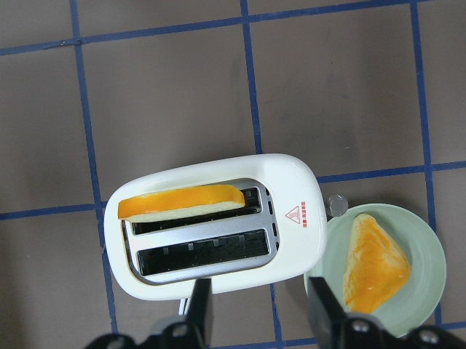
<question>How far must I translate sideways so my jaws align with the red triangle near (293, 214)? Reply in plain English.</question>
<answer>Measured left/right from the fingertips, the red triangle near (293, 214) sits 4.5 centimeters right.</answer>
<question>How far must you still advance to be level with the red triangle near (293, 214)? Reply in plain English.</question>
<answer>The red triangle near (293, 214) lies ahead of the gripper tips, along the gripper axis, by 16.8 centimeters.</answer>
